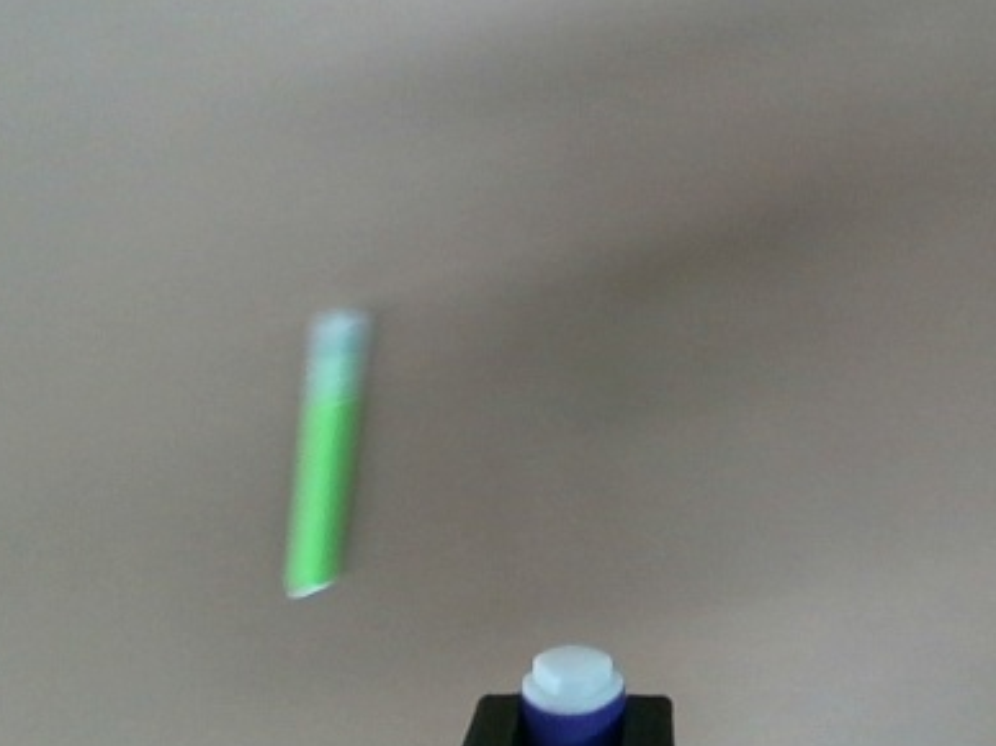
1. What would you say the width of the light green pen is in inches?
1.0
2. Depth estimate for the light green pen, please. [inches]
16.1
